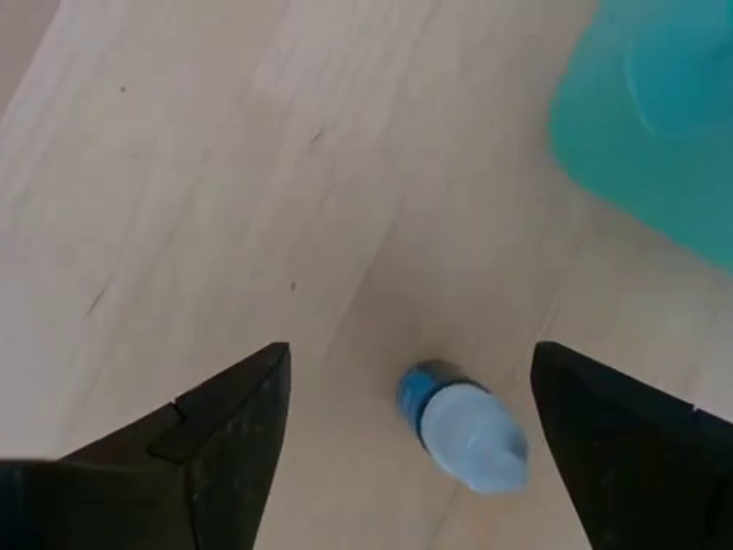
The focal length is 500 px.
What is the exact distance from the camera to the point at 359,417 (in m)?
0.13

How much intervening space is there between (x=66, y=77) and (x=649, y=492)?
0.456 ft

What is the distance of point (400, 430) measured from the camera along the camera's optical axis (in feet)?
0.42

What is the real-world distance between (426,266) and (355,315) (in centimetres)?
2.2

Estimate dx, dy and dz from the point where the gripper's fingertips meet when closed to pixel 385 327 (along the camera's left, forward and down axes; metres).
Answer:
(0.002, 0.017, -0.007)

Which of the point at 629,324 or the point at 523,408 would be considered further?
the point at 629,324

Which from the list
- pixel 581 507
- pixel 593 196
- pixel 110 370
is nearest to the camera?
pixel 581 507

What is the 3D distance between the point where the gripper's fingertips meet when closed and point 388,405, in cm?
2.2

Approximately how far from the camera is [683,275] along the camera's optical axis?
5.54 inches

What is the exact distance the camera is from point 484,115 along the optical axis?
0.431 feet

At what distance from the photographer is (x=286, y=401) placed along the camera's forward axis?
9.8cm

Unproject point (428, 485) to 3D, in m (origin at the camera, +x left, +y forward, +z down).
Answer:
(-0.016, 0.129, 0.055)

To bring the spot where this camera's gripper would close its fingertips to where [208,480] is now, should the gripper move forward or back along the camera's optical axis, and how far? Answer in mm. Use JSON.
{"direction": "back", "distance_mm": 49}

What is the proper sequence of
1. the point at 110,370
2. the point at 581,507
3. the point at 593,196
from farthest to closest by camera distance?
1. the point at 593,196
2. the point at 110,370
3. the point at 581,507

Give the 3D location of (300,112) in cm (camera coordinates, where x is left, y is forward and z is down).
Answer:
(1.7, 12.3, -4.0)

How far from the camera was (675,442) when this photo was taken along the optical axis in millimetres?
63

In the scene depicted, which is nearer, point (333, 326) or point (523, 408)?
point (523, 408)

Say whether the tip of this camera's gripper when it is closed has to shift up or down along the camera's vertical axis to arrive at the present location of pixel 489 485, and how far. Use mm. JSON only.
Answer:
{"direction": "down", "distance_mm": 20}

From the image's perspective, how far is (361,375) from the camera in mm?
126

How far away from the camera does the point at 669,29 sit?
0.456 feet

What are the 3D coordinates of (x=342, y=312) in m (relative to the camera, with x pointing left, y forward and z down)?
(0.006, 0.125, 0.010)

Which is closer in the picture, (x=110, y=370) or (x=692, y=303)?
(x=110, y=370)

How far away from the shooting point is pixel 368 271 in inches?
4.97

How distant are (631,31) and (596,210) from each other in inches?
1.98

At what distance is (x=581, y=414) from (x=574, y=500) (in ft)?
0.05

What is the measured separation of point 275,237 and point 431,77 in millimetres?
58

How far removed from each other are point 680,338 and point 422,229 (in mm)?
81
